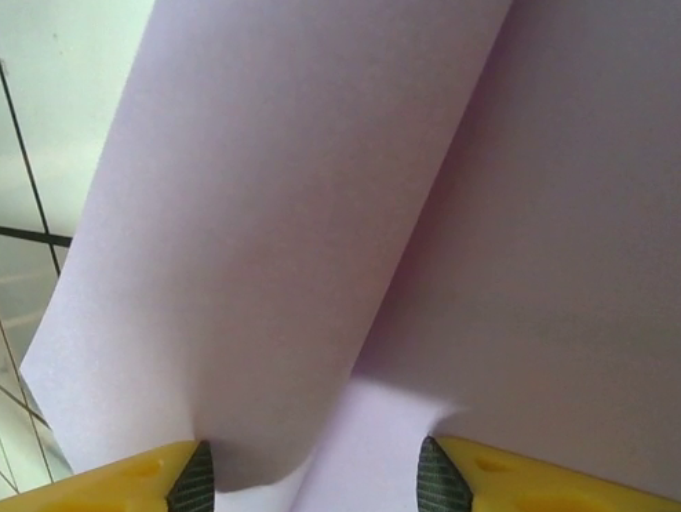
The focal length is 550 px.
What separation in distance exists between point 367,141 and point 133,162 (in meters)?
0.04

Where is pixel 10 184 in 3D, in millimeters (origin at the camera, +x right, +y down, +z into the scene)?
(-120, -26, 191)

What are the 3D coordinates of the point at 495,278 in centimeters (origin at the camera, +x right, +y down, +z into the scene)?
(2.1, 0.3, 7.6)

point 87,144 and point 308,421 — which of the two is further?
point 87,144

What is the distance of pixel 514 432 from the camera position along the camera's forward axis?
82 mm

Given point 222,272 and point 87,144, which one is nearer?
point 222,272

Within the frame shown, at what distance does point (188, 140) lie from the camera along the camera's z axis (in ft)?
0.28

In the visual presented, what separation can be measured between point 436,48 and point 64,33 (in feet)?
0.36

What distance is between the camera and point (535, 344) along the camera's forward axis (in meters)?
0.07

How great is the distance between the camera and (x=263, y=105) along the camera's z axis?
0.256ft

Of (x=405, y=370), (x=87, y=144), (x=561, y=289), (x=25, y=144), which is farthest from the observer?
(x=25, y=144)

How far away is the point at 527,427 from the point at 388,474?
0.03 meters

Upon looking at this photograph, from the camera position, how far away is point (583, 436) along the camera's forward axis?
0.07 m

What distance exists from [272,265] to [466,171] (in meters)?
0.03

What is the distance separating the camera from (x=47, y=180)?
16.7 centimetres

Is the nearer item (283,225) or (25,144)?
(283,225)

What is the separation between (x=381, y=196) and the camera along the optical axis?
7.4cm

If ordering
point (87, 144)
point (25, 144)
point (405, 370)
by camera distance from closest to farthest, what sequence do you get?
point (405, 370)
point (87, 144)
point (25, 144)

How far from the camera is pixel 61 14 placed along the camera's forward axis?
13.1cm

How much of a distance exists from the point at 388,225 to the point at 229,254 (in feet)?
0.09

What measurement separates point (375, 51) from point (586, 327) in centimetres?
4.4

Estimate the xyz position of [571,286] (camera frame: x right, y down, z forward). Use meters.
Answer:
(0.029, 0.004, 0.070)

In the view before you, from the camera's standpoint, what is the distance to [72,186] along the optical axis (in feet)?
0.51
